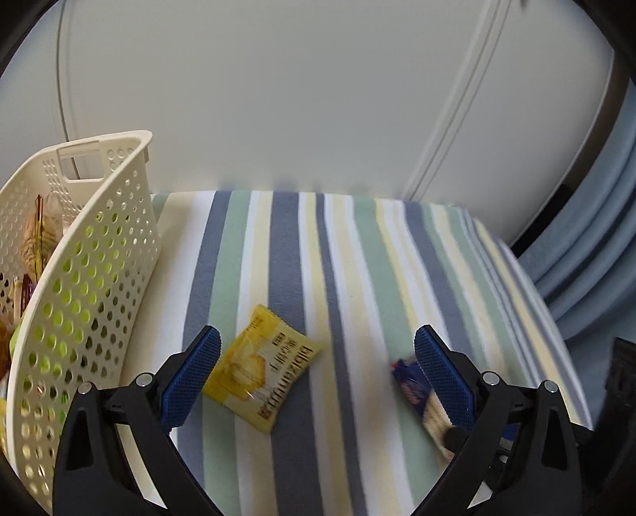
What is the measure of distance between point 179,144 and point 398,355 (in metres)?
0.284

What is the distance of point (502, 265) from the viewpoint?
0.945ft

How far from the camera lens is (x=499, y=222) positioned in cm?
43.5

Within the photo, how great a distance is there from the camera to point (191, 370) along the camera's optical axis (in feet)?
0.248

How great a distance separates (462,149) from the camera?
275 millimetres

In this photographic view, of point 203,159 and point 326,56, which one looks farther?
point 203,159

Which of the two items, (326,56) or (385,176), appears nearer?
(326,56)

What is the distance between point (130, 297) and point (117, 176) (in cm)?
8.7

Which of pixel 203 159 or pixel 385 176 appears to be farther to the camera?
pixel 385 176

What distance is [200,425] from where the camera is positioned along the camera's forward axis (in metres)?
0.114

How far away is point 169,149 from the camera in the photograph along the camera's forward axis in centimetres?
20.4

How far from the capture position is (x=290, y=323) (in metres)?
0.176

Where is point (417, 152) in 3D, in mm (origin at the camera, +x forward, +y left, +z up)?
(273, -131, 140)

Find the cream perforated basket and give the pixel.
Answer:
(99,254)

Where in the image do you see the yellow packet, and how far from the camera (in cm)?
(262, 369), 13.8 cm

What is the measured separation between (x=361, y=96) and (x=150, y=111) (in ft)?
0.700

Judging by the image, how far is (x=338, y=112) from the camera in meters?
0.219

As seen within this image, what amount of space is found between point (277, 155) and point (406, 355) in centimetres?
23.3

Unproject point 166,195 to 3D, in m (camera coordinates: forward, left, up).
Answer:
(0.226, 0.163, 0.072)
